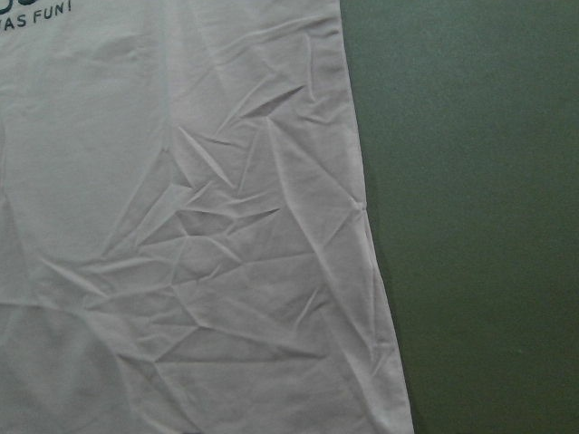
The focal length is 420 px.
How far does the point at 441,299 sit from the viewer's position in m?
0.207

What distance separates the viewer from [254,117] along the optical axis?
0.250m

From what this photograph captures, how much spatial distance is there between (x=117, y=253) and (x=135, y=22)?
15.7 centimetres

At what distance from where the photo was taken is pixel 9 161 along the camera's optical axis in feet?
0.926

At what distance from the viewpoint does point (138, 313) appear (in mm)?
239

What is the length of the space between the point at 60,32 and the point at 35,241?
15.0cm

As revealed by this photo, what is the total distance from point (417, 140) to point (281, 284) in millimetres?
107

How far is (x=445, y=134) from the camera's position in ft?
0.735

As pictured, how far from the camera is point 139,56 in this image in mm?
277

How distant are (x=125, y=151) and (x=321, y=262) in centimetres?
14.3

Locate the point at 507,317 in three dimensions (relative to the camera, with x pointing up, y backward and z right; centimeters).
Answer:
(-4.8, -19.9, 10.4)

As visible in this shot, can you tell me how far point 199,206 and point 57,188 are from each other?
3.94 inches

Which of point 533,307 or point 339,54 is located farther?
point 339,54

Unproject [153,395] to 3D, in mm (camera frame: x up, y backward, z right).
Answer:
(-97, -228, -74)

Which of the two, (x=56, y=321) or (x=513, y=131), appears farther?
(x=56, y=321)

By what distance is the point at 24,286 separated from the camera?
10.19 inches

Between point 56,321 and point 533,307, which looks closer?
point 533,307

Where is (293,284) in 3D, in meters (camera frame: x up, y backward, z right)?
(-0.036, -0.224, 0.002)

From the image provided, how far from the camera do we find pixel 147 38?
27.8 cm

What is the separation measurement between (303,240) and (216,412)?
0.101m

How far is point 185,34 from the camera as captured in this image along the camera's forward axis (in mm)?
273
